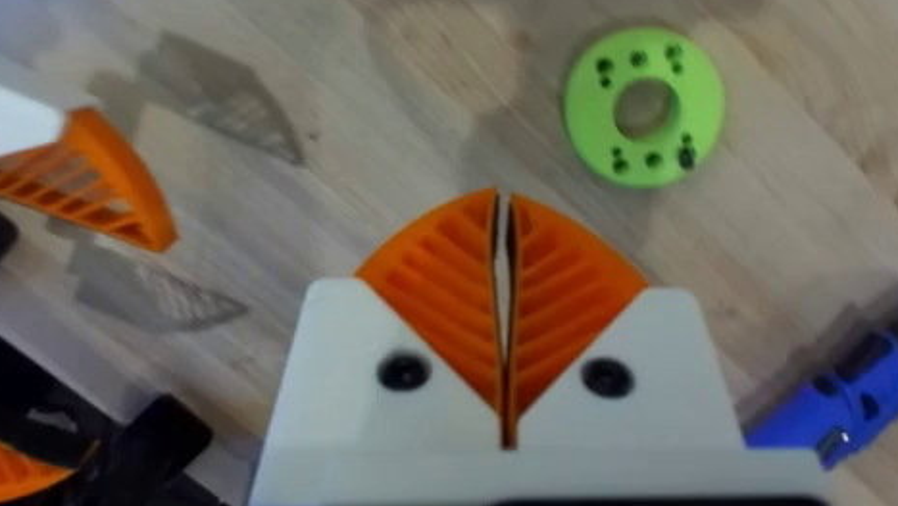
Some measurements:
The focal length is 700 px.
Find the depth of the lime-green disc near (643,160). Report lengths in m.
0.404 m
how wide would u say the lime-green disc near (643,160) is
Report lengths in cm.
8.9 cm
